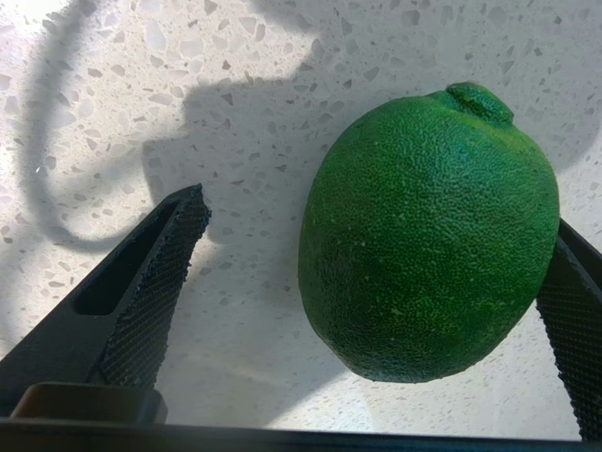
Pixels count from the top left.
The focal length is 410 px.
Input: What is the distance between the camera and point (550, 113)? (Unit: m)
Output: 0.129 meters
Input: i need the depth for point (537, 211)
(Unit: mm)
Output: 85 millimeters
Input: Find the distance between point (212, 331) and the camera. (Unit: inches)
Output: 6.4 inches
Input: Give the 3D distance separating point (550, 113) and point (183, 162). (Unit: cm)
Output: 11.8 centimeters
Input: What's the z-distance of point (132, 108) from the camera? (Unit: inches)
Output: 4.2 inches
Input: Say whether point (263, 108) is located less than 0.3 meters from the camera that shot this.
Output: yes
